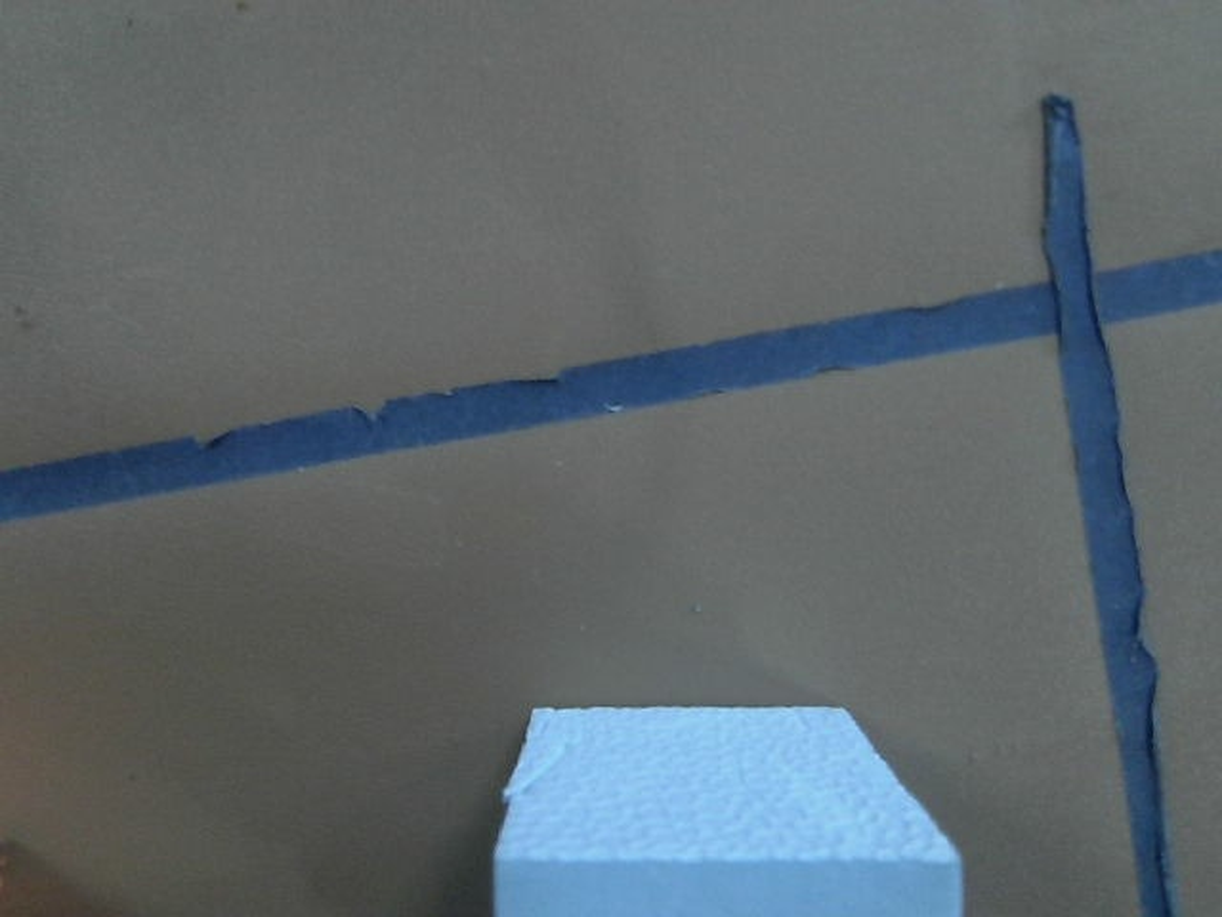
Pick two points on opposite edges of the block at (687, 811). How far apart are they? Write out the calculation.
True span ≈ 5.7 cm
Opposite edges: (508, 811), (923, 811)
Span in pixels = 923 - 508 = 415 px
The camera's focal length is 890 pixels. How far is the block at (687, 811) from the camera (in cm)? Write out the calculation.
Distance from the camera = focal length × true span / span in pixels = 890 × 5.7 / 415 = 12.2 cm
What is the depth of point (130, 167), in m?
0.17
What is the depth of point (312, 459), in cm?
16.8
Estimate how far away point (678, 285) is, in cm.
16.6
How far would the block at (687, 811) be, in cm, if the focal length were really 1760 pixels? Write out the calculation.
Distance from the camera = focal length × true span / span in pixels = 1760 × 5.7 / 415 = 24.2 cm
